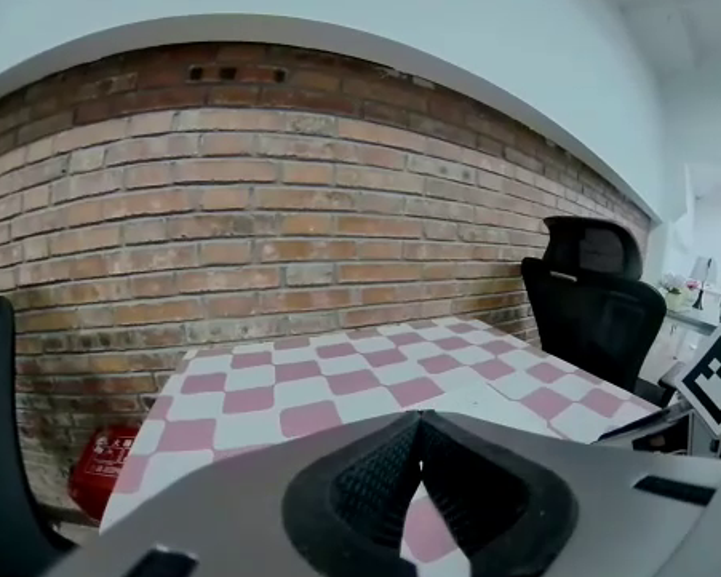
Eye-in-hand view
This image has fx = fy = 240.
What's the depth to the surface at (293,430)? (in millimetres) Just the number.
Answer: 312
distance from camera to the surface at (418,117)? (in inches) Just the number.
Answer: 22.1
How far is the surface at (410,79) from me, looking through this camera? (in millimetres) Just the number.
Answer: 528
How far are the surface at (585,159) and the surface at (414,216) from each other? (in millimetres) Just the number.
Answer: 901
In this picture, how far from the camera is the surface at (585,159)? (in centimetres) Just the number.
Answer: 68.9
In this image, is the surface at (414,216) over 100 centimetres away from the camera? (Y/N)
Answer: N
